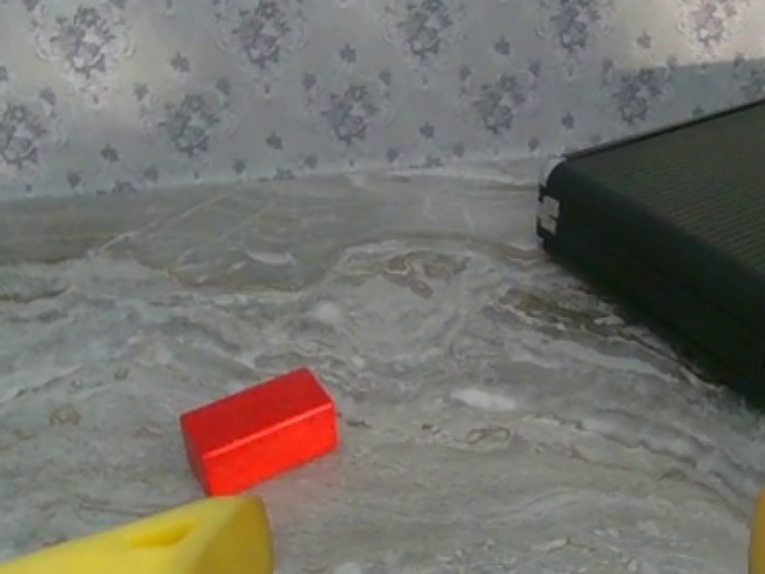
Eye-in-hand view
To close the horizontal gap between the red block at (267, 427) and the gripper by moving only the gripper, should it be shifted left or right?
Answer: left
For 'the gripper does not have the red block at (267, 427) on its ___ side' to be inaccurate in the camera view, which word goes in the blank, left or right?
Answer: left
